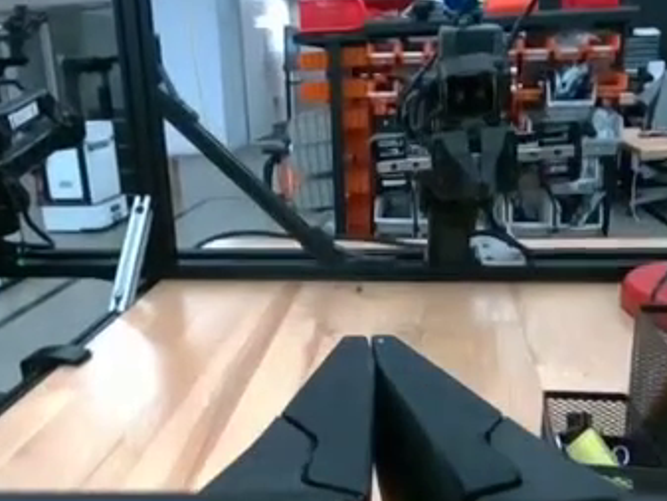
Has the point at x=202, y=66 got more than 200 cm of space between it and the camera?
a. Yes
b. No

a.

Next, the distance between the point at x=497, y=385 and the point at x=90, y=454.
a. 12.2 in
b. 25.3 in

a.

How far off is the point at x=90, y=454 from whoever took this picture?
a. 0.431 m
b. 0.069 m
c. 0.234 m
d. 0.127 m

a.

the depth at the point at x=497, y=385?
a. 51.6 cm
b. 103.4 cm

a.

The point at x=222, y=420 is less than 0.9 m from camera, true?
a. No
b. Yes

b.

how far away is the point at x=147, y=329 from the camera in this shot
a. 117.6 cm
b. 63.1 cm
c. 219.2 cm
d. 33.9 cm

b.

